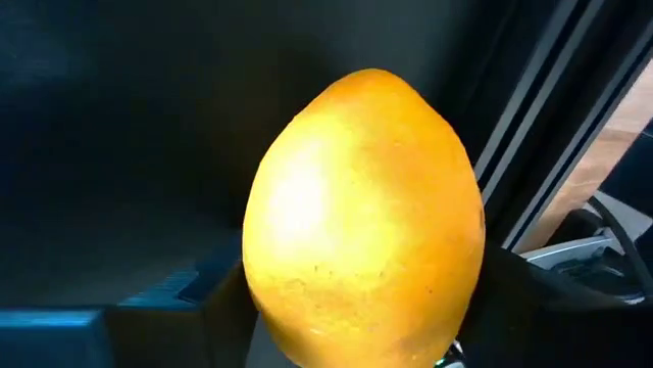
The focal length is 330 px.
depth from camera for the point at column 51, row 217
3.3in
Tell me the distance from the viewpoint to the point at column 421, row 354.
2.9in
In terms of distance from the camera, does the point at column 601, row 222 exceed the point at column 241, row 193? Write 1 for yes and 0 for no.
1
